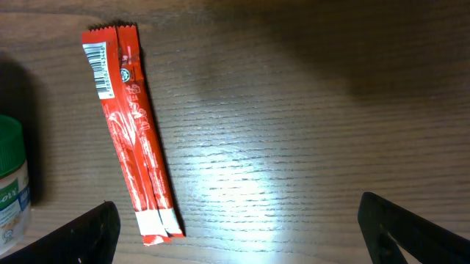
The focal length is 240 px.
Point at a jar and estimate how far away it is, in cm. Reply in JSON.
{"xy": [15, 204], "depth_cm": 15.9}
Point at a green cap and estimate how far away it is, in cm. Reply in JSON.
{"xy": [12, 144], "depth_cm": 15.1}
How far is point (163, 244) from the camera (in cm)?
19.0
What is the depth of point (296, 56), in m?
0.13
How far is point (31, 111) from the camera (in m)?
0.17
